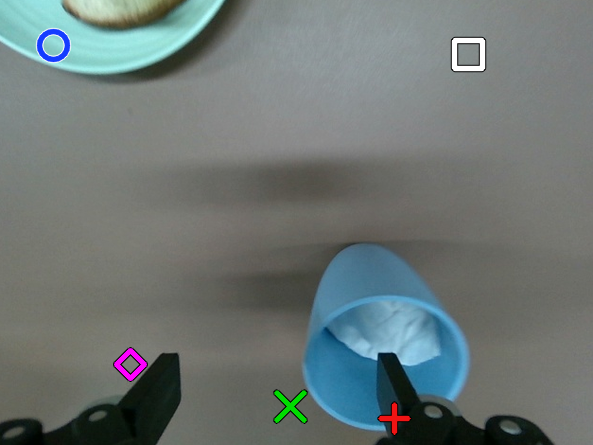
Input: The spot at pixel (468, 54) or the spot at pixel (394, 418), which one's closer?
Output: spot at pixel (394, 418)
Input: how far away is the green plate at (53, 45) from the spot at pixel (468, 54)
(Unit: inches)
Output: 10.1
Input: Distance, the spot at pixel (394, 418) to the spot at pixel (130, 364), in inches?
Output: 10.5
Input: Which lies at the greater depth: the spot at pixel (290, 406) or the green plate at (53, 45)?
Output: spot at pixel (290, 406)
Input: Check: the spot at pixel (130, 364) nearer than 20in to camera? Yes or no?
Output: yes
